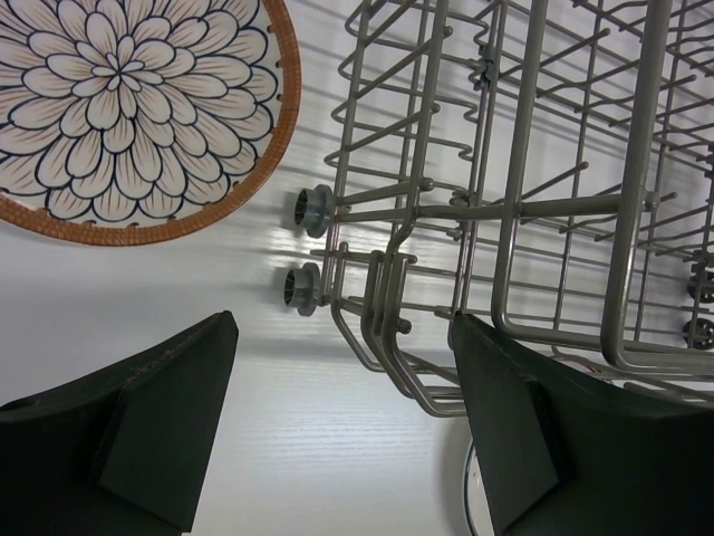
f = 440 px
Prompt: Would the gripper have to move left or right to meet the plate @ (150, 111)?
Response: left

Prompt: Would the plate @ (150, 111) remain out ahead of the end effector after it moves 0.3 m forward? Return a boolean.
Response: false

